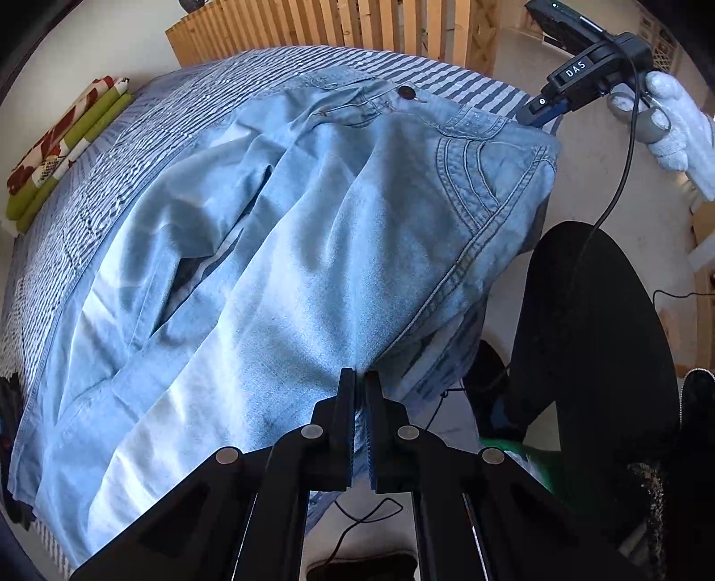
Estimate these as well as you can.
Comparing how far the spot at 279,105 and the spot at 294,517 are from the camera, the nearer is the spot at 294,517.
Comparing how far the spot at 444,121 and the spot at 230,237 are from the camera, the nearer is the spot at 230,237.
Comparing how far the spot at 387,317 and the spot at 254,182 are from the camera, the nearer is the spot at 387,317.
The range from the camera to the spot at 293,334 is 5.7in.
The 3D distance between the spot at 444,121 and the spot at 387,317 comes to 11.0in.
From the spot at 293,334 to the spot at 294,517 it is 4.2in.
